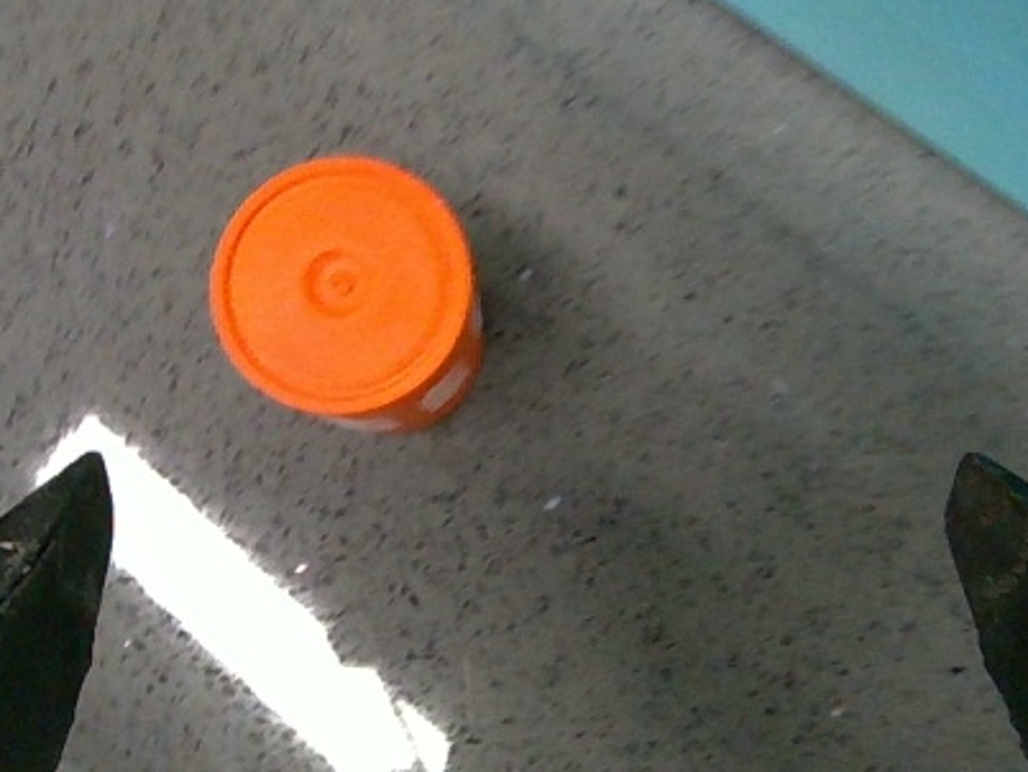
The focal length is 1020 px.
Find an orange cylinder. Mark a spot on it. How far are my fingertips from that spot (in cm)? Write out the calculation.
Where the fingertips would meet: at (503, 481), depth ≈ 10.0 cm
Orange cylinder: at (346, 292), depth ≈ 17.5 cm
Ahead = object depth - fingertip depth = 17.5 - 10.0 = 7.5 cm
Right of the fingertips ≈ -2.1 cm
Down from the fingertips ≈ -1.6 cm
Total distance = sqrt(ahead^2 + right^2 + down^2) = sqrt(7.5^2 + (-2.1)^2 + (-1.6)^2) = 8.0 cm
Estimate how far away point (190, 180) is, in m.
0.27
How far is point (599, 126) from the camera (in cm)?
26.3
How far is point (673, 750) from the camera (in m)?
0.23
